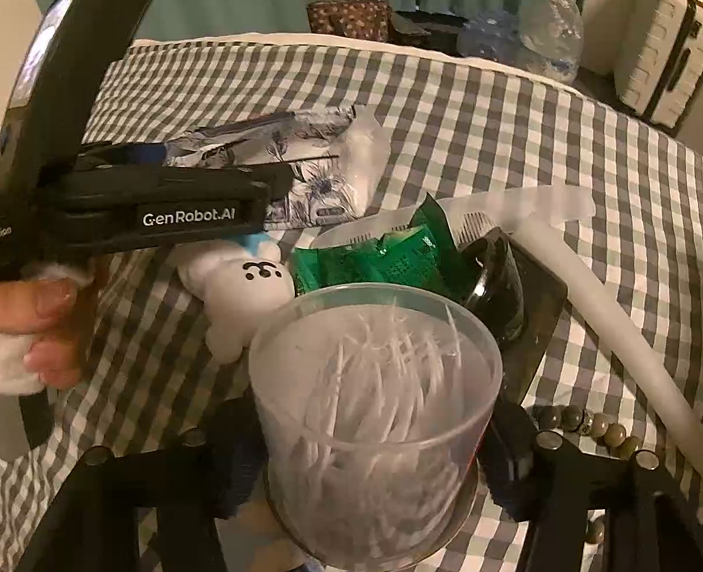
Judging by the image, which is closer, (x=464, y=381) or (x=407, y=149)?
(x=464, y=381)

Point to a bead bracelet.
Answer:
[594, 422]

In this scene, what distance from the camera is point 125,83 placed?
0.978ft

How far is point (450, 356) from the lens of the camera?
9.0 cm

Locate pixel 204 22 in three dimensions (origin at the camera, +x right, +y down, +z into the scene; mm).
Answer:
(-384, -655, 668)

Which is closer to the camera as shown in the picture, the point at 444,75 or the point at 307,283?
the point at 307,283

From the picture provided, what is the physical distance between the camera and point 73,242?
8.7 centimetres

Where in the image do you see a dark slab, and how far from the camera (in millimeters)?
(541, 304), 135 millimeters

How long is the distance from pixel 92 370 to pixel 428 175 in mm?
233

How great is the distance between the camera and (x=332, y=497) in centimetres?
7.4

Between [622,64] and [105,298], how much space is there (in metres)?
1.73

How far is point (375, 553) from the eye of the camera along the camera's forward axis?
0.266 ft

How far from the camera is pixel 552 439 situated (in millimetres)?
74

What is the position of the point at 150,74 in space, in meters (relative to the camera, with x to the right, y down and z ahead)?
(-0.223, -0.225, 0.295)

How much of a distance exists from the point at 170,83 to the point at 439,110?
0.877ft

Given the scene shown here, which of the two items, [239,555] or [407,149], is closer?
[239,555]

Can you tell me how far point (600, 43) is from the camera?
1.05 m

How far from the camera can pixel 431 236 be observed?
158 millimetres

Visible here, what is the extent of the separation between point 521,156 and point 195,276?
0.19 m
